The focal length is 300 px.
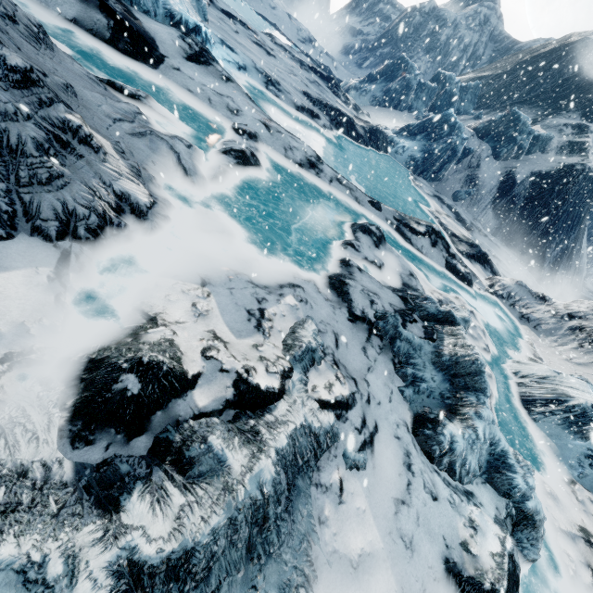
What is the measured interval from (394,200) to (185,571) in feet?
62.1

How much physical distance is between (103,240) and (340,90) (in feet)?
113

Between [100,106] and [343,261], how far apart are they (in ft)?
20.0

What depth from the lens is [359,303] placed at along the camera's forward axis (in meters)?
6.52

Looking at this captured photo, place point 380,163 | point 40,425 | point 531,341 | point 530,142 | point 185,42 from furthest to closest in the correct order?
point 530,142
point 380,163
point 531,341
point 185,42
point 40,425

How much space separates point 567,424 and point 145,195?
12.0m

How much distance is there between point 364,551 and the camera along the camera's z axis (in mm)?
3479

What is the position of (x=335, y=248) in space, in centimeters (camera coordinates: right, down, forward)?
(113, -136, 848)

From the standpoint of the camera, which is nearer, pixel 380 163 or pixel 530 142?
pixel 380 163

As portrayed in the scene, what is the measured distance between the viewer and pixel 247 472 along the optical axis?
2842 millimetres

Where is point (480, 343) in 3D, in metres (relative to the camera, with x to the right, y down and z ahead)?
(6.17, 1.57, 9.95)

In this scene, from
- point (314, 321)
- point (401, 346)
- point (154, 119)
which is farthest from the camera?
point (154, 119)

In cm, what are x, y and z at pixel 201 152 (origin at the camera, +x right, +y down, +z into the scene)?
(-239, -362, 745)

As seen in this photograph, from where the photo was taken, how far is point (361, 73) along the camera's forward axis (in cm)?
7025

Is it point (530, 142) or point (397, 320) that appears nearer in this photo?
point (397, 320)

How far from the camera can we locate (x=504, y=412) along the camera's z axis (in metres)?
8.55

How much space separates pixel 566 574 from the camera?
5398 millimetres

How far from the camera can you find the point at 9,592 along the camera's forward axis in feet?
5.71

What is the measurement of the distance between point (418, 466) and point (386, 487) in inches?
30.8

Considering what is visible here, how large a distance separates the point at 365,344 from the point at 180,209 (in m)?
4.53

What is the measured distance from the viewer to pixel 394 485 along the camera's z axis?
4.32m

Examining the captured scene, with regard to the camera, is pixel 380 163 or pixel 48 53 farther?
pixel 380 163

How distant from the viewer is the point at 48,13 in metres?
7.50
